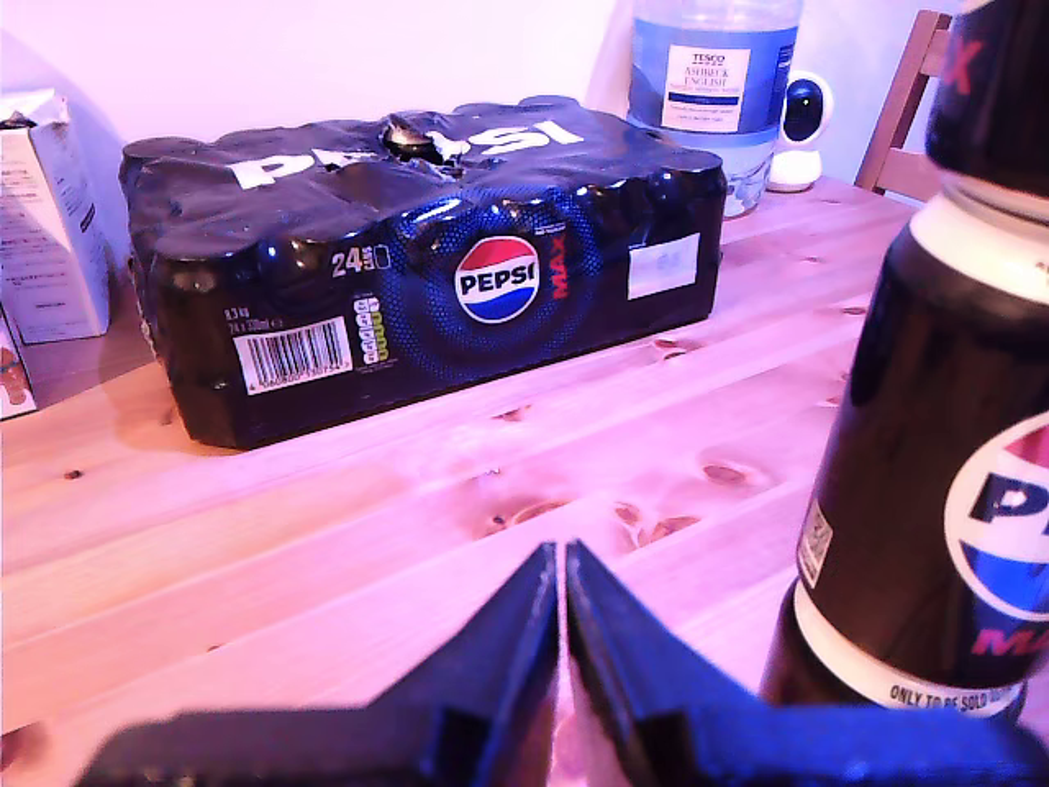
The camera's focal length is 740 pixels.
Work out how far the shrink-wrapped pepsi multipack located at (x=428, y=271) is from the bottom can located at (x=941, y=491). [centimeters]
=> 33.8 cm
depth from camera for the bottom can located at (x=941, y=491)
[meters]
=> 0.155 m
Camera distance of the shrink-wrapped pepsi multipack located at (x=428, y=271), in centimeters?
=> 44.2 cm
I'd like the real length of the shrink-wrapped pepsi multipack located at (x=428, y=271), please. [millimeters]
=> 384 mm
